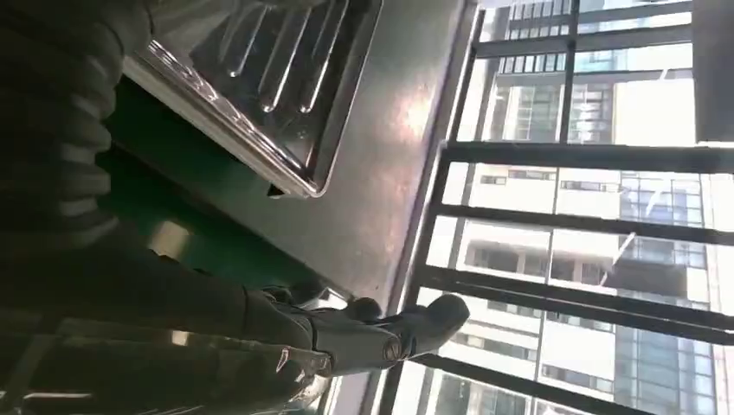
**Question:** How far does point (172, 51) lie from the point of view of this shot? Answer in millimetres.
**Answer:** 199 millimetres.

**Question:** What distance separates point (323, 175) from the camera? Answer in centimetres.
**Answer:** 32.9 centimetres.

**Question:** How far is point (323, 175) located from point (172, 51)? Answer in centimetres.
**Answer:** 15.6 centimetres.

